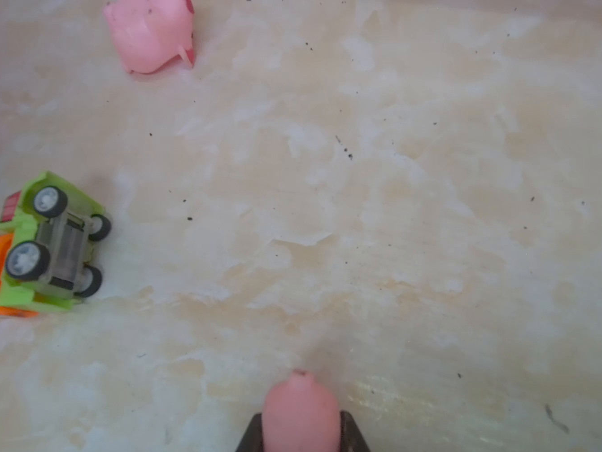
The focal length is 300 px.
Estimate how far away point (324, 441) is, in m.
0.080
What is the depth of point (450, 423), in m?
0.104
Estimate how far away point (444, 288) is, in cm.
11.9
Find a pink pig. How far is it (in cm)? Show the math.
Position in the image: (150, 25)
Endpoints: (111, 37), (192, 35)
Apparent span = √((192 − 111)² + (37 − 35)²) = 81 px
Actual span ≈ 3.8 cm
Depth = focal length × actual span ÷ apparent span = 300 × 3.8 ÷ 81 = 14.1 cm
